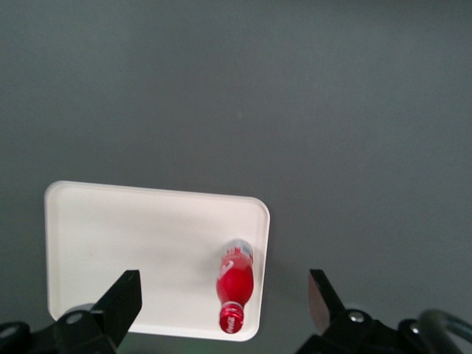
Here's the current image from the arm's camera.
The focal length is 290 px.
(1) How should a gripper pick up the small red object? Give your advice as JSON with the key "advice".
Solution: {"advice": "Close the fingers gently around its sides and lift it slowly so it doesn't roll or slip."}
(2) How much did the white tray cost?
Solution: Can't tell from the photo.
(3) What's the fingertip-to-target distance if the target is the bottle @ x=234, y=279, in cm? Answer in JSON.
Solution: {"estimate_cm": 24.2}
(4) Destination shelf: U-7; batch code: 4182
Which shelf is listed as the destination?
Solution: The destination shelf is U-7.
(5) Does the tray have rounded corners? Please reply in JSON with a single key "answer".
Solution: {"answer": "yes"}
